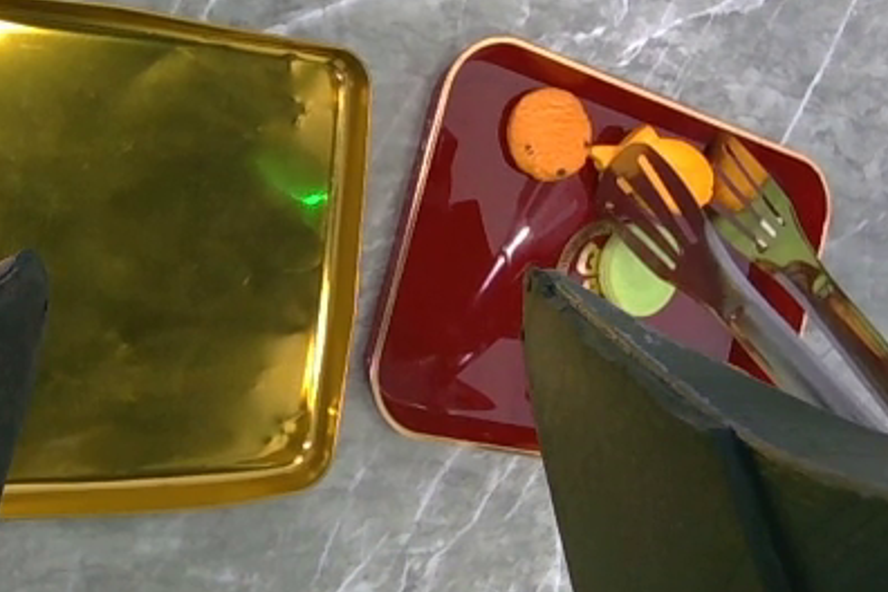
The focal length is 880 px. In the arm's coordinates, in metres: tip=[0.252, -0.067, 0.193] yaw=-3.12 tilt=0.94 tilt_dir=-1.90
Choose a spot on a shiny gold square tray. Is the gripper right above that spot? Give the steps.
Shiny gold square tray: at (176, 160)
Where the gripper would land: (85, 215)
Offset right in the picture ~ 0.033 m
Offset up in the picture ~ 0.020 m
Picture right, in the arm's axes = (cos(yaw), sin(yaw)) = (cos(-3.12), sin(-3.12)) = (-1.000, -0.022)
Picture up, in the arm's axes = (-sin(yaw), cos(yaw)) = (0.022, -1.000)
Move = offset right * picture right + offset up * picture up = 0.033 * (-1.000, -0.022) + 0.020 * (0.022, -1.000) = (-0.033, -0.021) m
Target = tip + move = (0.252, -0.067) + (-0.033, -0.021) = (0.219, -0.088) m
Length of the move = sqrt((-0.033)**2 + (-0.021)**2) = 0.039 m
Lined up (within 0.02 m)? 0.039 >= 0.02, so no
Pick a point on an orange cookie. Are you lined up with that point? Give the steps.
Orange cookie: at (550, 128)
Where the gripper would land: (85, 215)
Offset right in the picture ~ 0.198 m
Offset up in the picture ~ 0.035 m
Picture right, in the arm's axes = (cos(yaw), sin(yaw)) = (cos(-3.12), sin(-3.12)) = (-1.000, -0.022)
Picture up, in the arm's axes = (-sin(yaw), cos(yaw)) = (0.022, -1.000)
Move = offset right * picture right + offset up * picture up = 0.198 * (-1.000, -0.022) + 0.035 * (0.022, -1.000) = (-0.197, -0.039) m
Target = tip + move = (0.252, -0.067) + (-0.197, -0.039) = (0.055, -0.106) m
Length of the move = sqrt((-0.197)**2 + (-0.039)**2) = 0.201 m
Lined up (within 0.02 m)? 0.201 >= 0.02, so no
